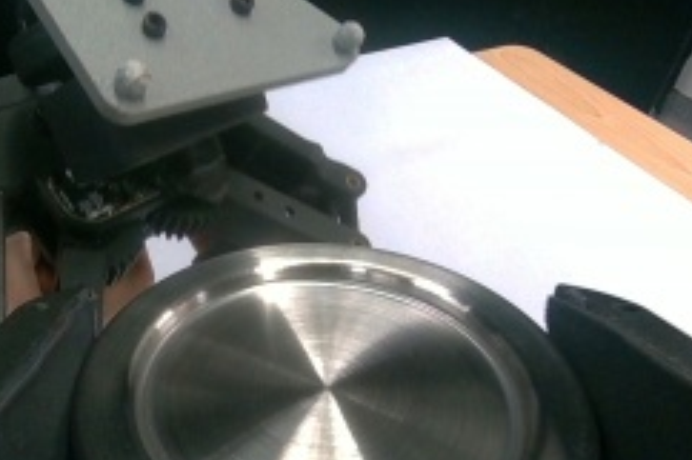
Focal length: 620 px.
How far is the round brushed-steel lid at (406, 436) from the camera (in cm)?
7.8
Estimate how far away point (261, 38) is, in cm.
13.4
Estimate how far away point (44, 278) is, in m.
0.17
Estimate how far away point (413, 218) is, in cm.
40.4
